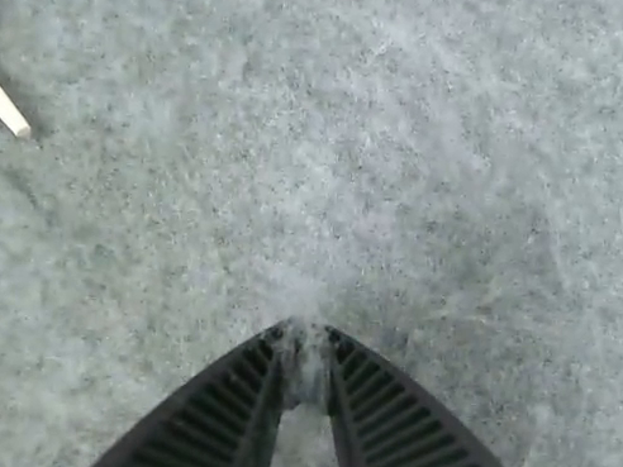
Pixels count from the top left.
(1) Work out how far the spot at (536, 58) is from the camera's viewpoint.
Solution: approximately 218 millimetres
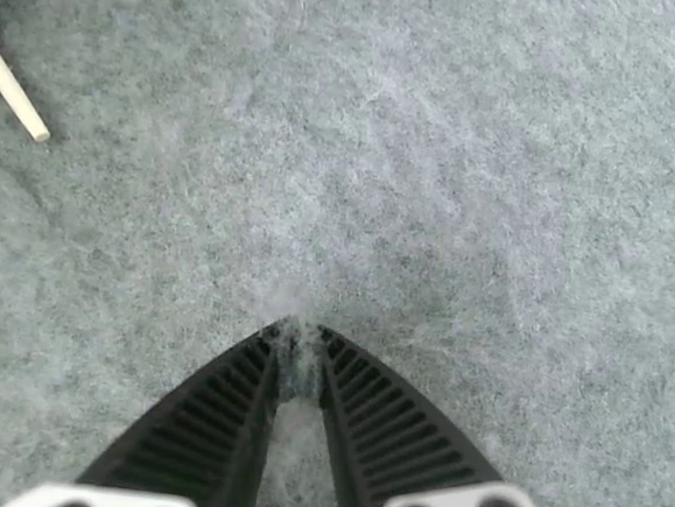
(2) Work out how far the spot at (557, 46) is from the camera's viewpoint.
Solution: approximately 248 millimetres
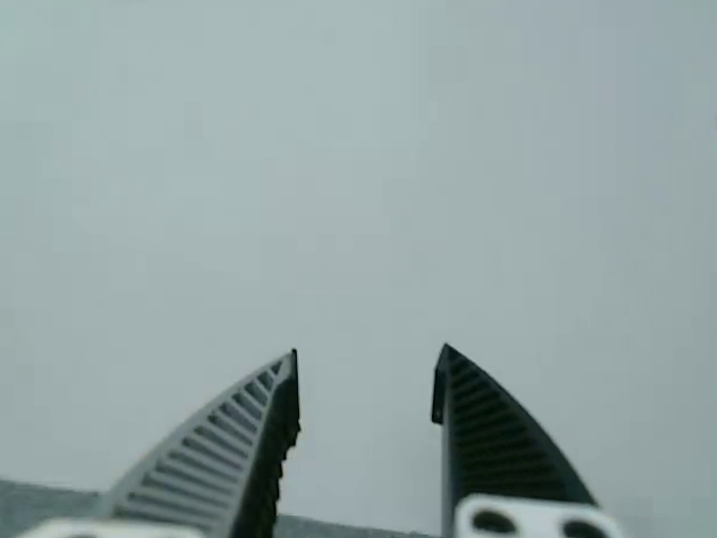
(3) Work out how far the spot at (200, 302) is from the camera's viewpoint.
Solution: approximately 430 millimetres
